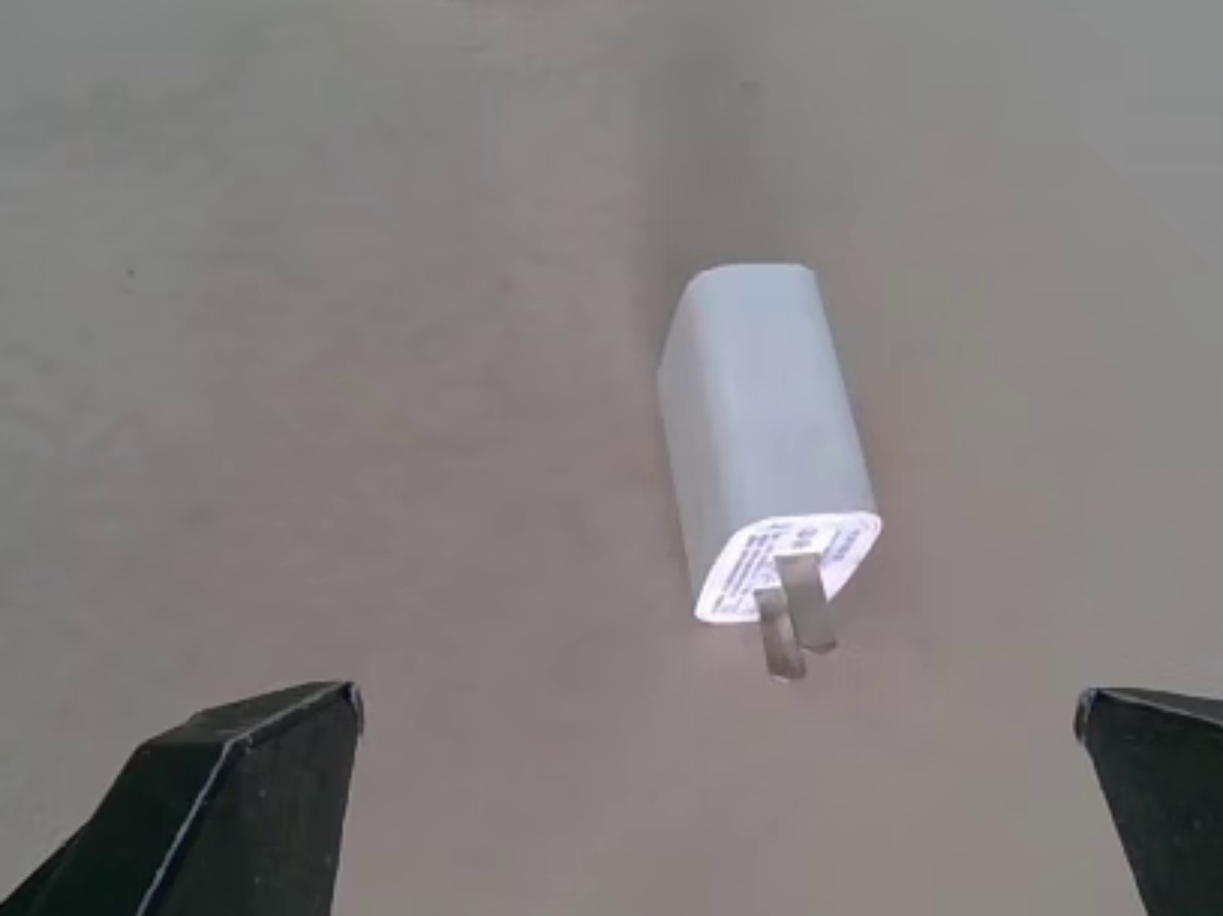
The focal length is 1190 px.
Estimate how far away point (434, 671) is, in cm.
19.7
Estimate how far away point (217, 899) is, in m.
0.07
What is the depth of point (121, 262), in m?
0.22
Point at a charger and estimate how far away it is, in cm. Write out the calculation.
Location: (764, 479)
Edge pixels: (736, 266), (804, 669)
Size in pixels = √((804 − 736)² + (669 − 266)²) = 409 px
Actual size ≈ 6.9 cm
Distance = focal length × actual size / size in pixels = 1190 × 6.9 / 409 = 20.1 cm
